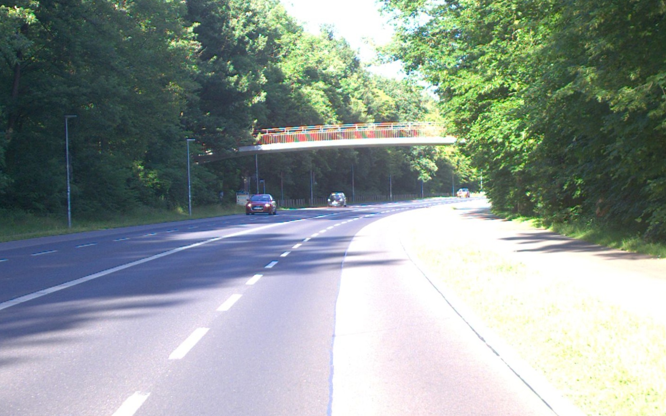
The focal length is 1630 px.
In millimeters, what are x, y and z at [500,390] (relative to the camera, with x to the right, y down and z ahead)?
(1304, 1410, 12735)

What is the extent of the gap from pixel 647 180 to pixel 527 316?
24214 millimetres

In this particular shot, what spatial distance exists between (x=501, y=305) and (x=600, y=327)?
4625 mm

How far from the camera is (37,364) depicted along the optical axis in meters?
14.3

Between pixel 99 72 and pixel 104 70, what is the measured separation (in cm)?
191

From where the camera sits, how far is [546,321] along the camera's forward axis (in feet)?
60.6

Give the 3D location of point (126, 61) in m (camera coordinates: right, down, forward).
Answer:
(-10.01, -7.07, 79.01)

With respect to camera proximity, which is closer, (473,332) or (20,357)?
(20,357)

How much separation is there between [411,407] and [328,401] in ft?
2.15

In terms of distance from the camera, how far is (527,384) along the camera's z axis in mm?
13092

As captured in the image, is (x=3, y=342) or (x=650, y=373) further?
(x=3, y=342)

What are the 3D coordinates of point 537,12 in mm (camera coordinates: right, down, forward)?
(5329, -5060, 42519)

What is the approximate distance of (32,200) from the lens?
78424 millimetres

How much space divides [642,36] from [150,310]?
1357 cm

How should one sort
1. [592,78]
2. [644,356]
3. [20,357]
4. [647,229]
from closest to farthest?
[644,356] < [20,357] < [592,78] < [647,229]

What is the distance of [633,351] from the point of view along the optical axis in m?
14.4

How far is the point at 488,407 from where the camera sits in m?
11.7

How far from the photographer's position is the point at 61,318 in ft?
63.0

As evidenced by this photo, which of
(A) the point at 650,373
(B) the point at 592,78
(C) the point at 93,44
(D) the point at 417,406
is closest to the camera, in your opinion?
(D) the point at 417,406

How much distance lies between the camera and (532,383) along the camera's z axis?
43.1 feet

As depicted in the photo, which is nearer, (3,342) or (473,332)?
(3,342)

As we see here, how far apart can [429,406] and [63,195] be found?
68.7m

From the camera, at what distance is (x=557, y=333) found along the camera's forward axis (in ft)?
55.9
